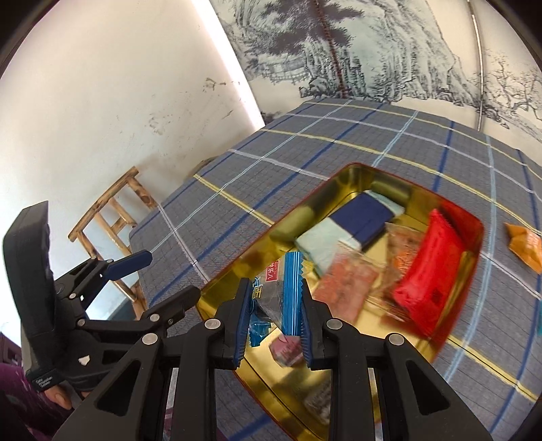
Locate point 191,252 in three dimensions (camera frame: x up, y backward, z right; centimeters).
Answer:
(-3.4, -28.7, -11.7)

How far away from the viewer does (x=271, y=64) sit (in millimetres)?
677

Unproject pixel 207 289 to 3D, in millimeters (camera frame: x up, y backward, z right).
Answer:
(-55, -179, -59)

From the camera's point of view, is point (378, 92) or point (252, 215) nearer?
point (252, 215)

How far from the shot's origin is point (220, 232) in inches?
11.64

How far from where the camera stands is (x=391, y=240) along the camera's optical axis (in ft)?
0.597

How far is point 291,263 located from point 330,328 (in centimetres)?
4.6

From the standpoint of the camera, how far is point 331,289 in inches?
5.84

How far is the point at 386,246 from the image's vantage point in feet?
0.659

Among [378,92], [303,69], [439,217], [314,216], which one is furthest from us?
[303,69]

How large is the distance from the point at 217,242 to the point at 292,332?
213mm

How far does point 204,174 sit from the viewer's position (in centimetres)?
44.2

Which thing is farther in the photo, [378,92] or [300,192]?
[378,92]

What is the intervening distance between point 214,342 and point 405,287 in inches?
5.55

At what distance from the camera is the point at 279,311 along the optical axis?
10.0 centimetres

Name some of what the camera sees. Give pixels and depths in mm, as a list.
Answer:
- crowded gold tin (359, 170): 225 mm

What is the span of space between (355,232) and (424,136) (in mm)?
307

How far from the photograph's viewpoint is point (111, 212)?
69.7 centimetres
